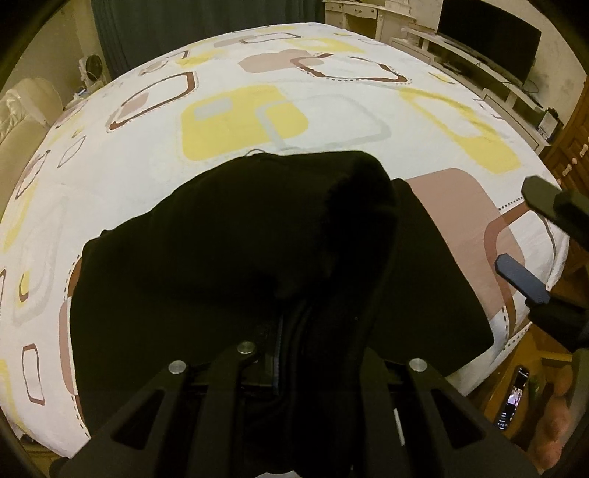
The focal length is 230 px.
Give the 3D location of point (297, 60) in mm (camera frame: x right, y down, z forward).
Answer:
(2, -456, 420)

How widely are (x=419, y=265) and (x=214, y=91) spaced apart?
1.491 ft

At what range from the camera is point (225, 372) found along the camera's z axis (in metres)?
0.064

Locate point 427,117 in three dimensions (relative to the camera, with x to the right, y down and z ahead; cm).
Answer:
(22.6, -21.8, 29.1)

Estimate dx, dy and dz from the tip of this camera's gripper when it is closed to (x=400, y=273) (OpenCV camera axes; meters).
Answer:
(0.070, -0.015, 0.007)

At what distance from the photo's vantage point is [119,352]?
102 mm

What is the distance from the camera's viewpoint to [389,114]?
28.5 centimetres

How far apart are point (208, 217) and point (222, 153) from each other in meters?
0.167

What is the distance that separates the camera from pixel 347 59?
0.430 meters

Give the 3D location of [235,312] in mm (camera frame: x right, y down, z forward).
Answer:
(-34, 39, 118)

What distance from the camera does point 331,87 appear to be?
1.079 ft

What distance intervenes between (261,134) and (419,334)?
0.272 meters

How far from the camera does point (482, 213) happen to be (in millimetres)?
199

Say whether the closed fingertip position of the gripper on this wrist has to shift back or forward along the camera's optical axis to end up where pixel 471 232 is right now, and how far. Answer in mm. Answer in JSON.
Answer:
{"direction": "forward", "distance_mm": 57}

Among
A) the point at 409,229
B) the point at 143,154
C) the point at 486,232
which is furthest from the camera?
the point at 143,154

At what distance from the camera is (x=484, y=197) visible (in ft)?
0.693

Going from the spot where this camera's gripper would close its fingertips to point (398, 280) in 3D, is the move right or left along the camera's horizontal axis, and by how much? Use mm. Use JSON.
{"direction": "right", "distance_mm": 67}

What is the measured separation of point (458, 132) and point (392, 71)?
267 mm

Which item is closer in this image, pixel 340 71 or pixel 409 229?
pixel 409 229

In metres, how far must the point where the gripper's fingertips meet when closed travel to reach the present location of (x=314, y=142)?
0.198

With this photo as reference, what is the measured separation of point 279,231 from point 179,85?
0.564 m

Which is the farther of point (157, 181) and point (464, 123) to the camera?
point (464, 123)

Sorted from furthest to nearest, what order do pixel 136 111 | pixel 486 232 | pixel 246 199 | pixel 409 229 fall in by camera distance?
pixel 136 111 > pixel 486 232 > pixel 409 229 > pixel 246 199

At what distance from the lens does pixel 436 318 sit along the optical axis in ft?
0.401

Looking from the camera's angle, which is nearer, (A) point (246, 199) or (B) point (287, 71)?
(A) point (246, 199)

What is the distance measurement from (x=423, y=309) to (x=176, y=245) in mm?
161

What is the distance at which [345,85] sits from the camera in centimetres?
33.6
